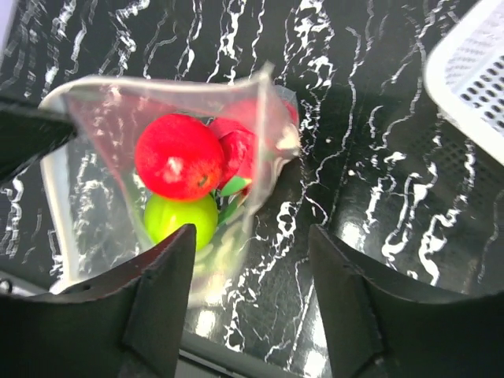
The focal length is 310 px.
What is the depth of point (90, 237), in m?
0.454
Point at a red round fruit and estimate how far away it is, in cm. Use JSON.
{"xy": [179, 155], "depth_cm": 25.3}
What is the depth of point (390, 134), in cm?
36.8
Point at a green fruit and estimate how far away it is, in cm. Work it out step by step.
Location: (165, 216)
Endpoints: (144, 222), (216, 223)
Span in the image = sqrt((216 - 144)^2 + (223 - 222)^2) = 72 px
Actual span ≈ 7.5 cm
Depth = focal length * actual span / span in the image = 310 * 7.5 / 72 = 32.3 cm
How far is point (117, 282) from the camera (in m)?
0.081
